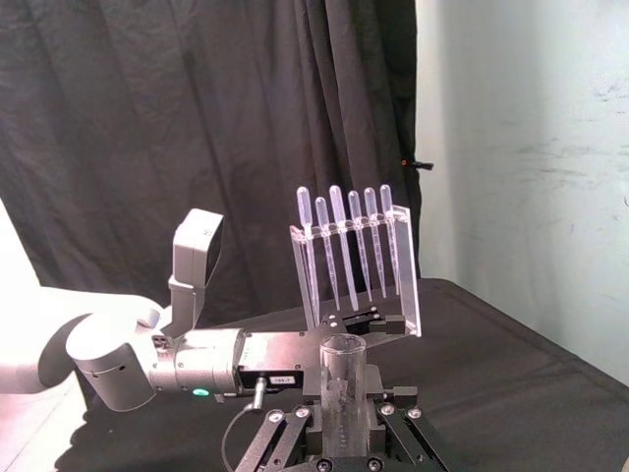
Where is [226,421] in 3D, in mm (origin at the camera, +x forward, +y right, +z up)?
(455, -106, -216)

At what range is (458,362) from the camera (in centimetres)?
49.7

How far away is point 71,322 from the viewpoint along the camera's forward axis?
0.37 metres

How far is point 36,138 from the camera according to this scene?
1.12 meters

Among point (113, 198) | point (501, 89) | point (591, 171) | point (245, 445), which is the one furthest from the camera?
point (113, 198)

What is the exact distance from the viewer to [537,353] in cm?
48.2

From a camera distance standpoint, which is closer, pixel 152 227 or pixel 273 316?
pixel 273 316

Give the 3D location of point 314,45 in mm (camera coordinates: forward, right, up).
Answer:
(904, -3, 455)

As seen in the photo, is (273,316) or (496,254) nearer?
(273,316)

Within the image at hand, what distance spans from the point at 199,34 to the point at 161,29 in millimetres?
102

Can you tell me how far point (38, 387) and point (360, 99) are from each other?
733mm

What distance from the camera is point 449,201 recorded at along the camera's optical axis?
1241 millimetres

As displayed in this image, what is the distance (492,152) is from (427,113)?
1.148 feet

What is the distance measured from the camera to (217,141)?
1.13m

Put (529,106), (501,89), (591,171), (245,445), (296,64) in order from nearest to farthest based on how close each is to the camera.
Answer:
(245,445) → (591,171) → (529,106) → (501,89) → (296,64)

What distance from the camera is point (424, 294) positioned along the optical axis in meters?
0.70

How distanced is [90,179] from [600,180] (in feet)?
4.20

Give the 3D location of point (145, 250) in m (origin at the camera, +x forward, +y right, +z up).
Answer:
(1.214, -0.537, -0.034)

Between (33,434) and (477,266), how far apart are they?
2.06 m

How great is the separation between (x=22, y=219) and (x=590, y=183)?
149.4cm

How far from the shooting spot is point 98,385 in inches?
13.09

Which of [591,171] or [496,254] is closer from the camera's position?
[591,171]

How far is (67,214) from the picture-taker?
1.18m
